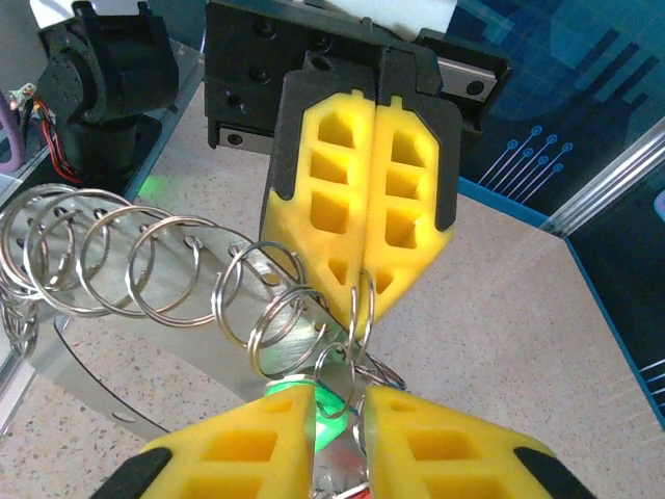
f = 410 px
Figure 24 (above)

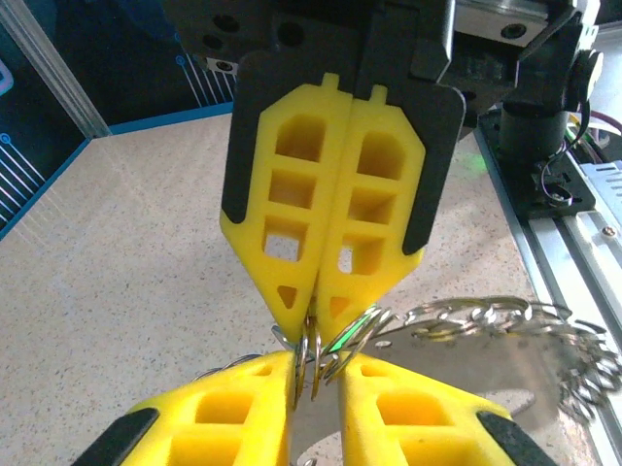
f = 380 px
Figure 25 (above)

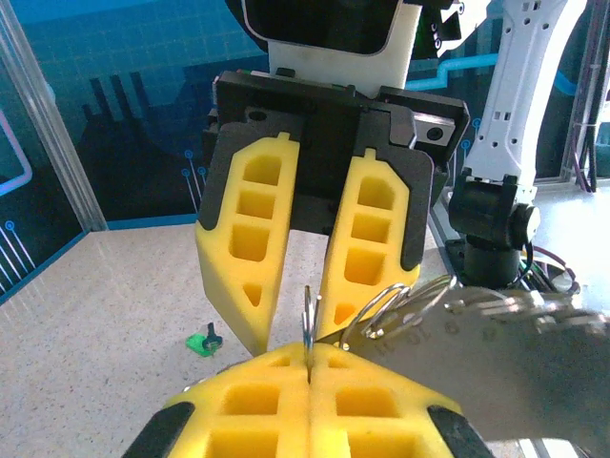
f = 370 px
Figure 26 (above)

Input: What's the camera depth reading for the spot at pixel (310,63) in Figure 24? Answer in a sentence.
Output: The camera depth at the spot at pixel (310,63) in Figure 24 is 116 millimeters.
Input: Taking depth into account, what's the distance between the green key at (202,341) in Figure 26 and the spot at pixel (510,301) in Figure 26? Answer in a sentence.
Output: The direct distance between the green key at (202,341) in Figure 26 and the spot at pixel (510,301) in Figure 26 works out to 424 millimeters.
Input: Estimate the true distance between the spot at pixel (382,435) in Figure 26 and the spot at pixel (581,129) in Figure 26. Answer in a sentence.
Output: A string stretched from the spot at pixel (382,435) in Figure 26 to the spot at pixel (581,129) in Figure 26 would measure 787 millimeters.
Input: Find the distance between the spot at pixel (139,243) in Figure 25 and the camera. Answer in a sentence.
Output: The distance between the lens and the spot at pixel (139,243) in Figure 25 is 489 millimeters.
